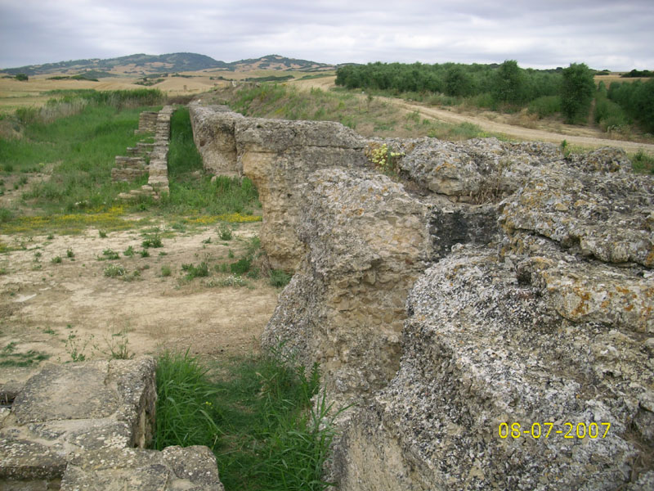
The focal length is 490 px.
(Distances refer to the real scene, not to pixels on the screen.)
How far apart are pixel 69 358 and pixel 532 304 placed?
470cm

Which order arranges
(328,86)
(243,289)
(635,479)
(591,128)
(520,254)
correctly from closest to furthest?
(635,479) < (520,254) < (243,289) < (591,128) < (328,86)

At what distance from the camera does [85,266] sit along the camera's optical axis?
826 centimetres

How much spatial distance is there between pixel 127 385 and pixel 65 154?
16854mm

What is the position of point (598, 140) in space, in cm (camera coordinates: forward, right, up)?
(1563, 859, 333)

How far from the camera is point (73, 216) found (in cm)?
1153

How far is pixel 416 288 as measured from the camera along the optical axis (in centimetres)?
328

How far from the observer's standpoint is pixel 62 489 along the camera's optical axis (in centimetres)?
253

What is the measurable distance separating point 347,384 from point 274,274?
422 cm

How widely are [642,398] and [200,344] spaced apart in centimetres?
443

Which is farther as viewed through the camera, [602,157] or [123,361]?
[602,157]

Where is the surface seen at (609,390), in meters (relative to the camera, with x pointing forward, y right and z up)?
(1.97, 1.13, -0.58)

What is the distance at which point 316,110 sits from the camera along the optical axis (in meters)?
17.8

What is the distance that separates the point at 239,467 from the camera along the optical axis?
336 cm

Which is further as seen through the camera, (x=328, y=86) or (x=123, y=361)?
(x=328, y=86)

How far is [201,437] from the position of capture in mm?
3592

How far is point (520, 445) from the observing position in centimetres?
200

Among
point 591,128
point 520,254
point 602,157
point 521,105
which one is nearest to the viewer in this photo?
point 520,254

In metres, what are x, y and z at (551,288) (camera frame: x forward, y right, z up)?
(2.36, 1.07, -0.21)

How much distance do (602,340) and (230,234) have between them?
27.5 ft

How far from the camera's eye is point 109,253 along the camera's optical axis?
8.77 meters

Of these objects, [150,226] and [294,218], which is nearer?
[294,218]

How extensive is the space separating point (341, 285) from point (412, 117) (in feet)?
43.8
